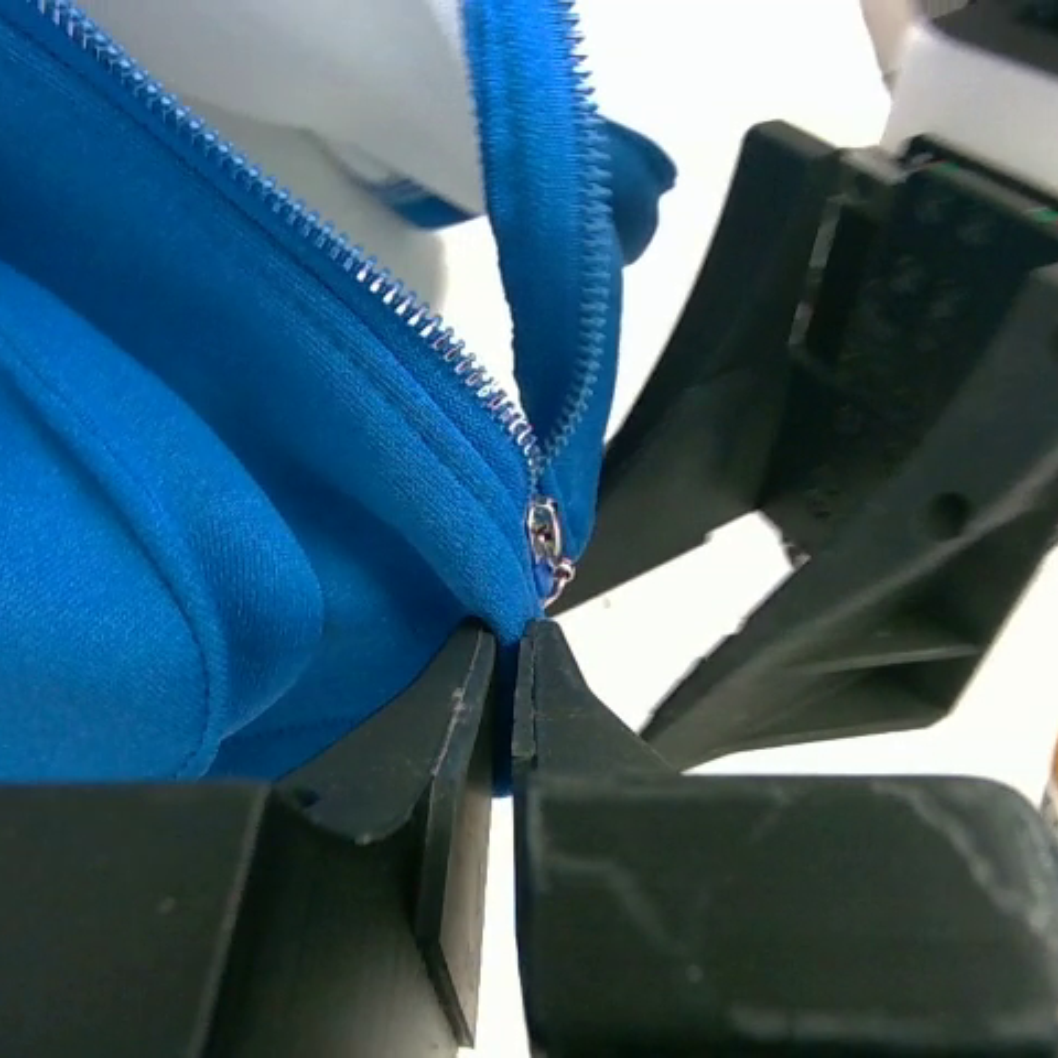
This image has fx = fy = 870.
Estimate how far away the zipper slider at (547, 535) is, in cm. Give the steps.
Physical size ≈ 1.6 cm
Opposite edges: (539, 496), (560, 593)
Apparent size = √((560 - 539)² + (593 - 496)²) = 99 px
Depth = focal length · physical size / apparent size = 870 · 1.6 / 99 = 14.1 cm
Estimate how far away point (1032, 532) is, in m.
0.164
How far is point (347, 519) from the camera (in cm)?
13.6
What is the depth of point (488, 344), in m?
0.321
